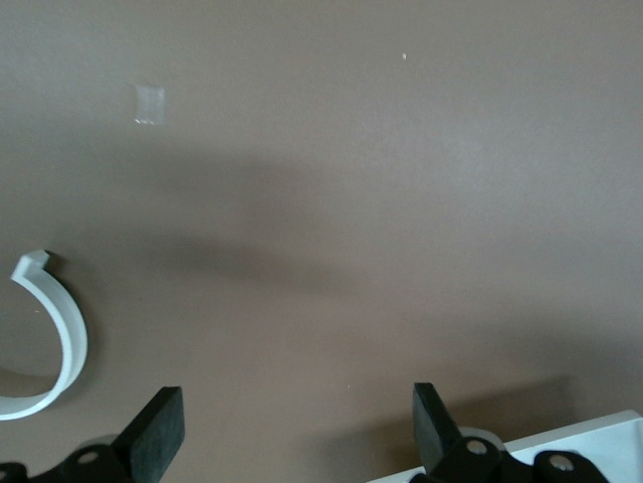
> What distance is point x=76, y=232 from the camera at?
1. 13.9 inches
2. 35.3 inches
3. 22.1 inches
1. 13.9 inches
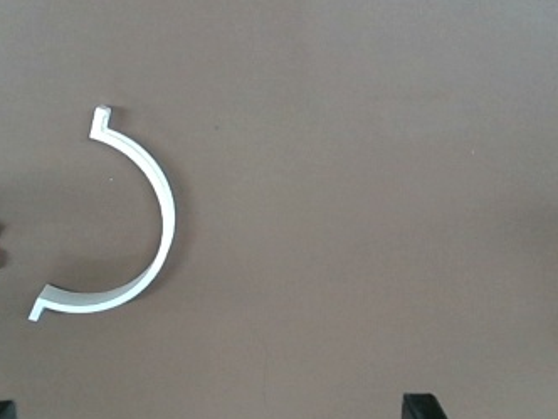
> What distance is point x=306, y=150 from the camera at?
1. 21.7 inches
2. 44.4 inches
1. 21.7 inches
